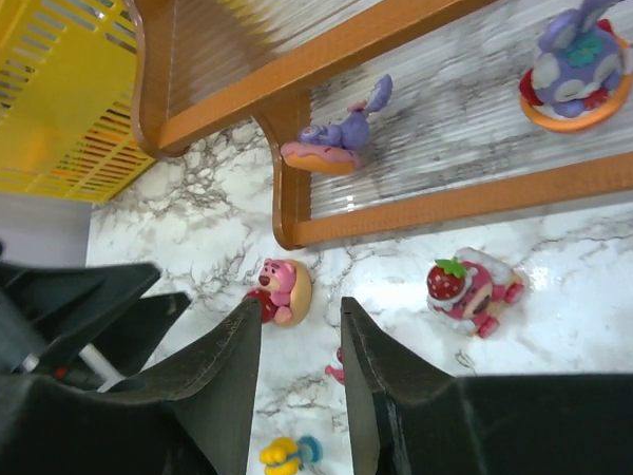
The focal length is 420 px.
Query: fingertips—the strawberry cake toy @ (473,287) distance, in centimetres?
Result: 13.3
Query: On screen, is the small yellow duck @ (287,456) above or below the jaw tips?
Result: Below.
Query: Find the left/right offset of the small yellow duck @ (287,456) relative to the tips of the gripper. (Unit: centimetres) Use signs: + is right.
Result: -1.7
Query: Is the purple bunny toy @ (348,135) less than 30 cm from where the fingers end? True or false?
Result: True.
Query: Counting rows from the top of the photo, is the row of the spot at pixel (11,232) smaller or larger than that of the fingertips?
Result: Smaller.
